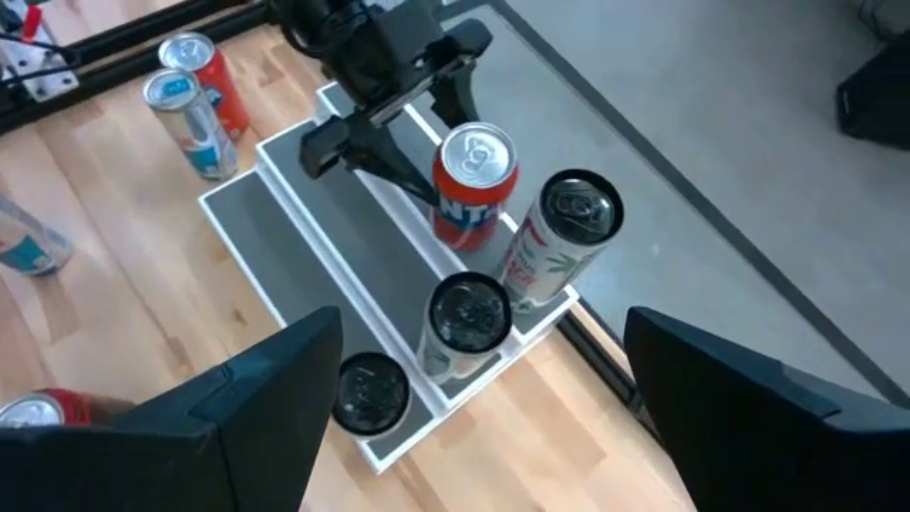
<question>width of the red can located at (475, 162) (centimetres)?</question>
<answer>I'd put it at 5.7 cm.</answer>
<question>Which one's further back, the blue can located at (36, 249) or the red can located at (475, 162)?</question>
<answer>I'd go with the blue can.</answer>
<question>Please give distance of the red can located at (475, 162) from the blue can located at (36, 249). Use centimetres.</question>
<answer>Around 46.0 cm.</answer>
